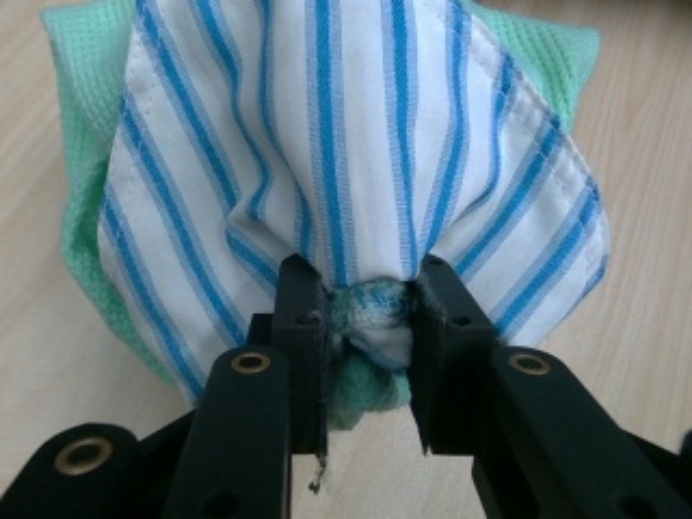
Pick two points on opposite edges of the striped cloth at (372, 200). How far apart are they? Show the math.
Real size ~ 9.9 cm
Edge pixels: (104, 200), (597, 200)
Size in pixels = 597 - 104 = 493 px
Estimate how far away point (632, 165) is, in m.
0.225
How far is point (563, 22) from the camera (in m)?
0.250
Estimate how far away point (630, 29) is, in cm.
25.5
